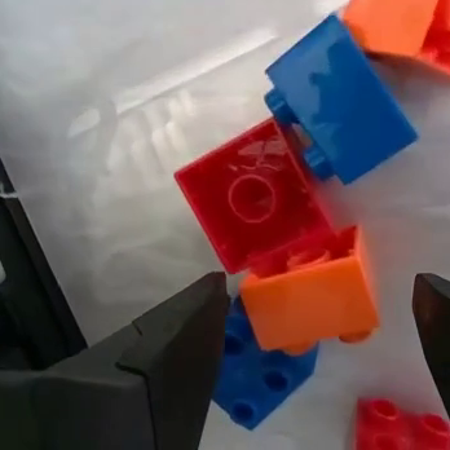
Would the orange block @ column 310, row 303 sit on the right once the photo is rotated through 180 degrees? No.
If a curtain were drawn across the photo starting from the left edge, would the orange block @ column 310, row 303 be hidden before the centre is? No.
